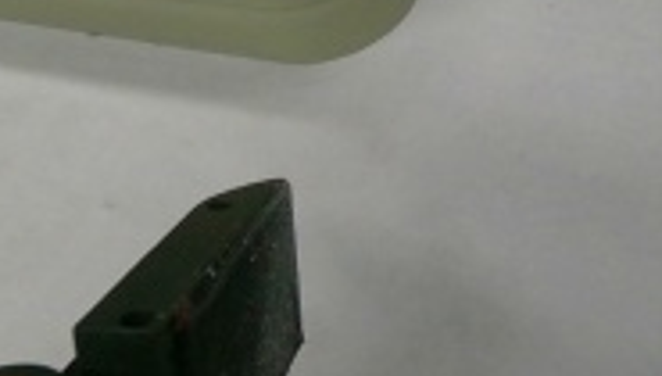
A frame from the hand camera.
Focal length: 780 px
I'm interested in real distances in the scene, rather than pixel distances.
Euclidean the spot at x=234, y=134–the spot at x=463, y=127 = 0.043 metres
camera range to the spot at x=517, y=23 = 0.145 metres
depth order the spot at x=62, y=109 vs the spot at x=463, y=127 - farther = the spot at x=62, y=109
the spot at x=574, y=284 camera range = 0.115 metres
distance camera to the spot at x=255, y=80 = 0.155 metres
the spot at x=234, y=134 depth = 0.150 metres
